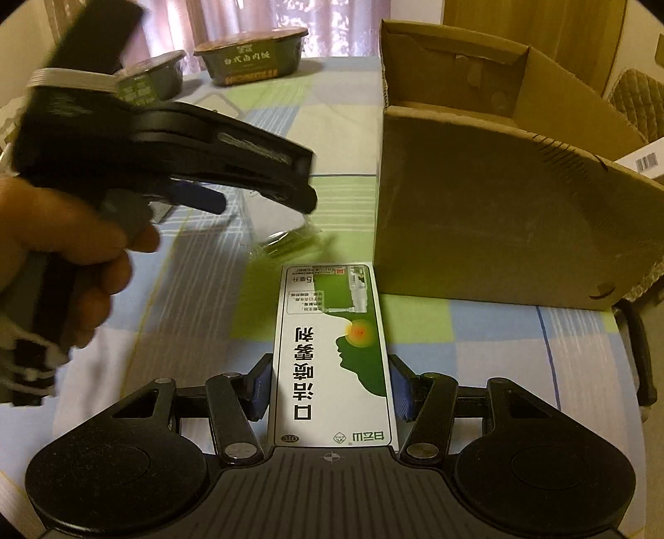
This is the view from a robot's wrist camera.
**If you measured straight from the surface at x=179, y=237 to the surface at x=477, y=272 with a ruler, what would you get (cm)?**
Best guess: 23.8 cm.

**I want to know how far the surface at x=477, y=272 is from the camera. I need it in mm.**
175 mm.

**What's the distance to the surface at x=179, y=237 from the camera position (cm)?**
The depth is 24.9 cm.

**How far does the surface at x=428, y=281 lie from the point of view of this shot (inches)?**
Around 7.5 in.

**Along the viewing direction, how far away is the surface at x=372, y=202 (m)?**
I'd estimate 0.262 m.

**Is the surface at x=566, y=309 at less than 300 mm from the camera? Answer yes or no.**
Yes.

